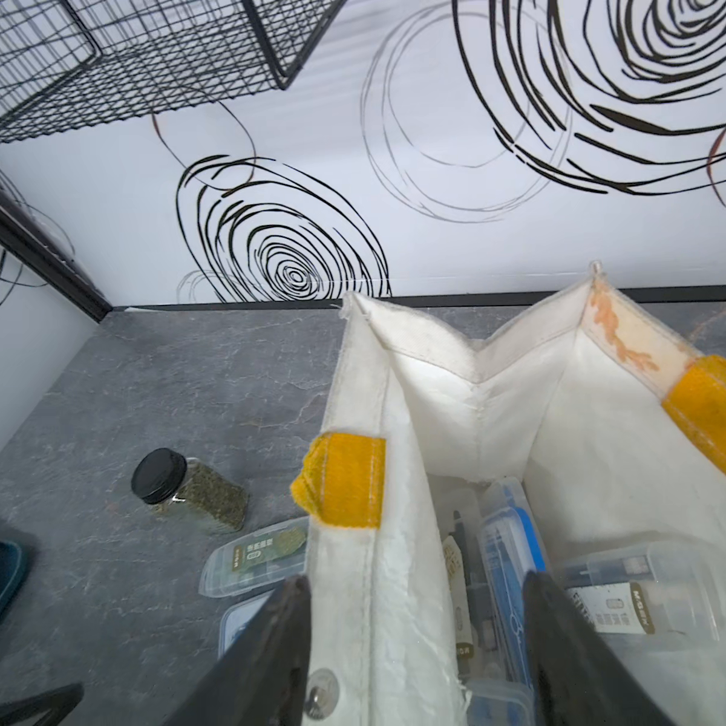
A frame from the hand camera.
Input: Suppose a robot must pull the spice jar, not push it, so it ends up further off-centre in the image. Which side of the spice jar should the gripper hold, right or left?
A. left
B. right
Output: A
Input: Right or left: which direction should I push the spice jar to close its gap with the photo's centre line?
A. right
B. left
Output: A
